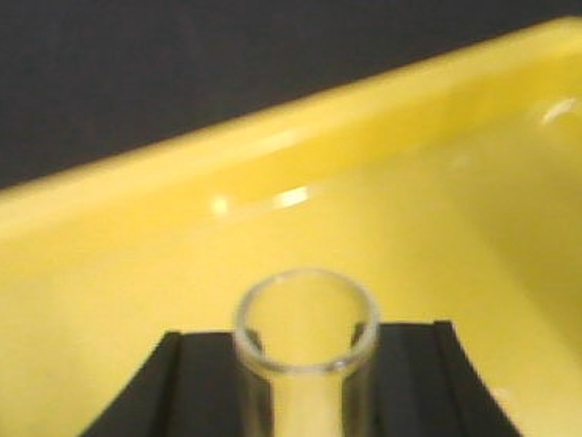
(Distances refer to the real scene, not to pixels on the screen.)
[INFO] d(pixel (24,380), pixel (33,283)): 4 cm
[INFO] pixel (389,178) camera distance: 33 cm
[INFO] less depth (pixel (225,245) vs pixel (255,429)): pixel (255,429)
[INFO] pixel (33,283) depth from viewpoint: 29 cm
